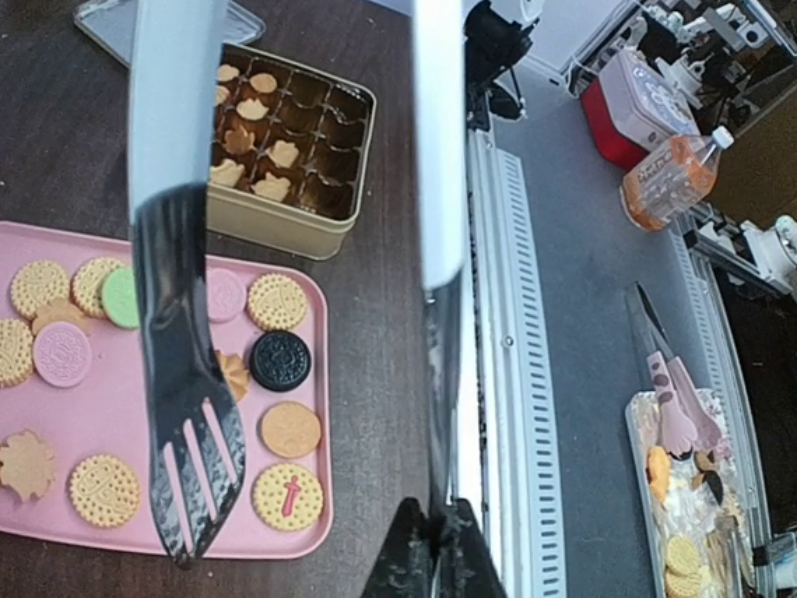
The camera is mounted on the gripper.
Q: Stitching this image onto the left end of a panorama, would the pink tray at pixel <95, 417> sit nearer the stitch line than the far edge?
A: no
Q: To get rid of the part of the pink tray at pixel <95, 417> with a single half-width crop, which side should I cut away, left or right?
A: left
